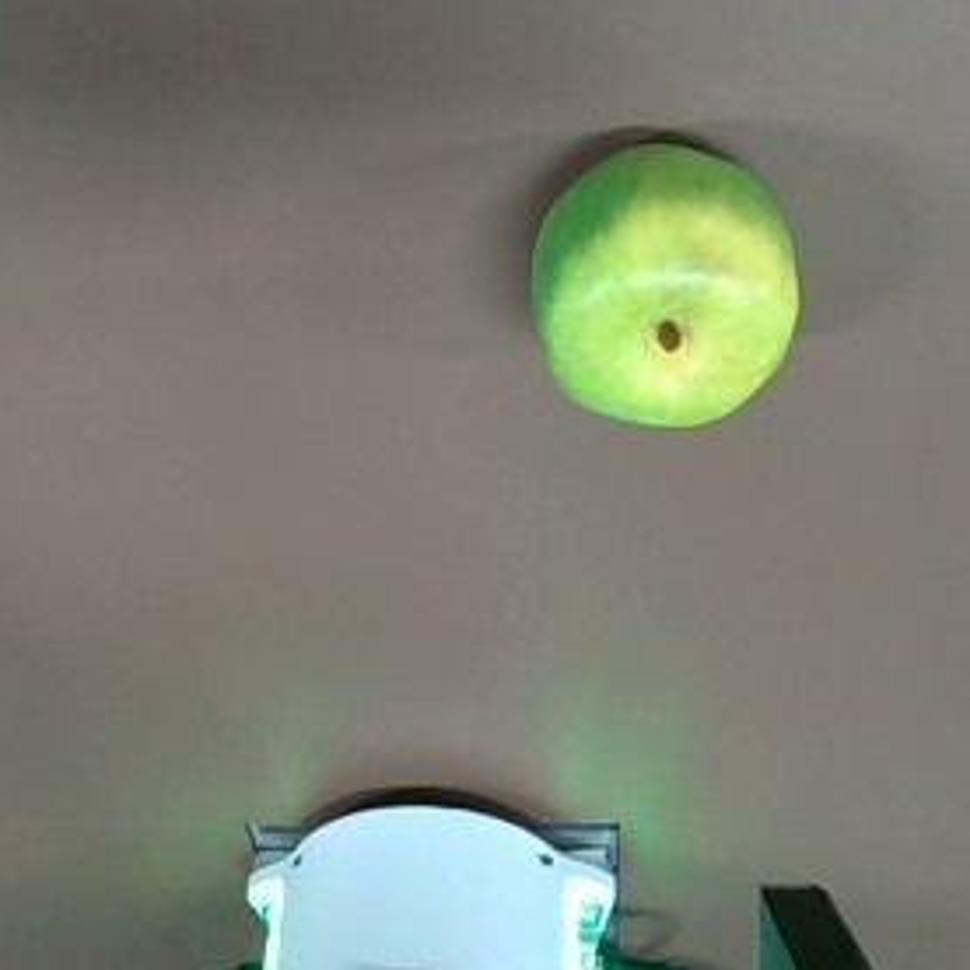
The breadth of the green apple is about 8 cm.
